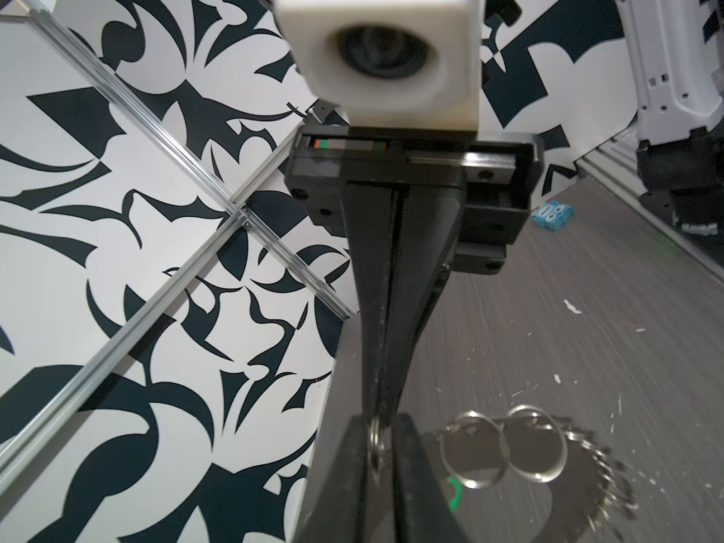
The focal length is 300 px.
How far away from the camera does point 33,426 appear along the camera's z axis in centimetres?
39.6

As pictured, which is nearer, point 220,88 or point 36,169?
point 36,169

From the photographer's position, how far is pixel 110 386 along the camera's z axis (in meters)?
0.492

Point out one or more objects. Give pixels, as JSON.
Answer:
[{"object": "small wire ring", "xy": [376, 444]}]

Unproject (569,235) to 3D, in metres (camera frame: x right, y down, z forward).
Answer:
(0.384, -0.063, 0.538)

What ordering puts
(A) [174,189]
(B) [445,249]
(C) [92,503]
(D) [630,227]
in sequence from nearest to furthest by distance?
1. (B) [445,249]
2. (C) [92,503]
3. (D) [630,227]
4. (A) [174,189]

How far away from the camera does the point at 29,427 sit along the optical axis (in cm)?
39.4

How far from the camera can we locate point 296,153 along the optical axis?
0.398 feet

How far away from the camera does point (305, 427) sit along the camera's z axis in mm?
715

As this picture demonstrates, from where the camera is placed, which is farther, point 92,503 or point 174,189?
point 174,189

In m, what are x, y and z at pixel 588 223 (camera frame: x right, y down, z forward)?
(0.409, -0.082, 0.525)

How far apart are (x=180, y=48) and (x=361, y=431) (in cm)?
83.6

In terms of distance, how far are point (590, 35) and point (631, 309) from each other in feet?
1.596

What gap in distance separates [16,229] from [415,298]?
2.176 feet

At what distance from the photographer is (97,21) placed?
64.5cm

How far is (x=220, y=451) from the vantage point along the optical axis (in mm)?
568

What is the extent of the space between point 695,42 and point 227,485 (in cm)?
85.1

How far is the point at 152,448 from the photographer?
499 mm
